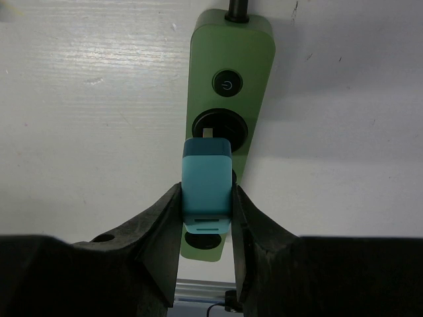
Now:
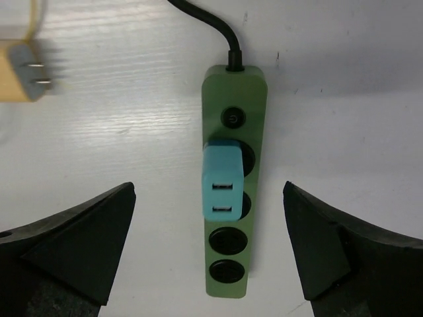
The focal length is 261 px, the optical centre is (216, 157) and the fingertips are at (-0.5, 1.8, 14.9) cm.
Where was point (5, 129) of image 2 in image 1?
out of view
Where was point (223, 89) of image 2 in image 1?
[218, 45]
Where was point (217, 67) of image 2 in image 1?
[214, 13]
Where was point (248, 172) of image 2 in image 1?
[237, 147]
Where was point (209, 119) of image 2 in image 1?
[197, 82]
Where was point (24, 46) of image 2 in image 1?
out of view
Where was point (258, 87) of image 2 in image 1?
[262, 48]
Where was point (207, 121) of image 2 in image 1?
[194, 84]
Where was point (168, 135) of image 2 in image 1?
[148, 90]
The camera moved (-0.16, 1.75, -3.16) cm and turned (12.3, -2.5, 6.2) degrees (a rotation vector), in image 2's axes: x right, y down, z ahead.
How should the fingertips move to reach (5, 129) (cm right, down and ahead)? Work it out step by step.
Match in image 1: out of view, so can't triangulate
Estimated depth ≈ 23.1 cm
Right of the camera ≈ -19.0 cm
Down from the camera ≈ -2.5 cm
From the fingertips = (right, down, depth) - fingertips = (-19.0, -2.5, 23.1) - (-0.5, 1.8, 14.9) = (-18.5, -4.3, 8.2) cm
Is that point where the fingertips would close? no
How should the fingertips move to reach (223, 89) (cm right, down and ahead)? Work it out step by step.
Match in image 1: (218, 45)
Lens distortion: small
Corrected for the turn = (218, 45) rotated by (-12.3, 2.5, -6.2) degrees = (220, 106)
Shift in y = 106 - 89 = 17 px
Pixels from centre = 106 - 157 = -51 px
Depth = (focal length * move down - pixels from centre * move ahead) / shift = (261 * 1.75 - (-51) * (-3.16)) / 17 = (456.75 - 161.16) / 17 = 295.59 / 17 = 17.4 cm
Right of the camera = (x - centre x) * depth / focal length = (223 - 216) * 17.4 / 261 = 0.5 cm
Down from the camera = (y - centre y) * depth / focal length = (89 - 157) * 17.4 / 261 = -4.5 cm
From the fingertips = (right, down, depth) - fingertips = (0.5, -4.5, 17.4) - (-0.5, 1.8, 14.9) = (1.0, -6.3, 2.5) cm
Is that point where the fingertips would close? no
